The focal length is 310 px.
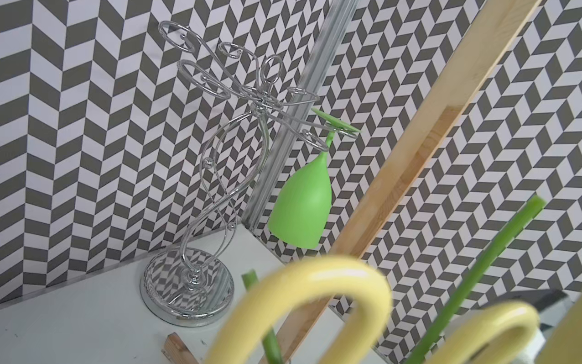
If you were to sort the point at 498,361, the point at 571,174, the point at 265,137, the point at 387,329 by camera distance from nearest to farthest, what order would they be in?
the point at 498,361
the point at 265,137
the point at 571,174
the point at 387,329

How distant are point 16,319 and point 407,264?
0.587 meters

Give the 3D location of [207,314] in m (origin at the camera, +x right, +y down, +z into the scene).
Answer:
(-0.126, 0.189, 0.452)

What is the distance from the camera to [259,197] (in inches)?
27.50

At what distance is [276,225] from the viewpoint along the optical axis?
1.354ft

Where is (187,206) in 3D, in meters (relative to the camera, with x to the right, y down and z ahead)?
(-0.183, 0.045, 0.547)

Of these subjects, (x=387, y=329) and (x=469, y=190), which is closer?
(x=469, y=190)

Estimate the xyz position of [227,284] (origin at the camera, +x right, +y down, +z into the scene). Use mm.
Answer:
(-106, 165, 509)

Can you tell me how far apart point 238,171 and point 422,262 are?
38.8 cm

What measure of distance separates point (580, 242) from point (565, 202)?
6.2 centimetres

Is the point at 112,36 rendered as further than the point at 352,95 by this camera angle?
No

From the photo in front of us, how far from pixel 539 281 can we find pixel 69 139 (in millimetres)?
679

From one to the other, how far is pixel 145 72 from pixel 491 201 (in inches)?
21.04

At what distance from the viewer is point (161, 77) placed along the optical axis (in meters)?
0.379

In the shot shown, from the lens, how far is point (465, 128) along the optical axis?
1.648 feet

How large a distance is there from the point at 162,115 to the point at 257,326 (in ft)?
1.307

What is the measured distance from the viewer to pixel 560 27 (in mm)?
431

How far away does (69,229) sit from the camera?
0.391 meters

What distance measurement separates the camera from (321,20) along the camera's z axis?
56.0cm

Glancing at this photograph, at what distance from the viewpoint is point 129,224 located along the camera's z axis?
465 mm

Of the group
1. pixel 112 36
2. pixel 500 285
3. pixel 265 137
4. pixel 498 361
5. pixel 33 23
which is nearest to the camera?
pixel 498 361

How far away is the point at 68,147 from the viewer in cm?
33.8

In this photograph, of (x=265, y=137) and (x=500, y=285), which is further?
(x=500, y=285)
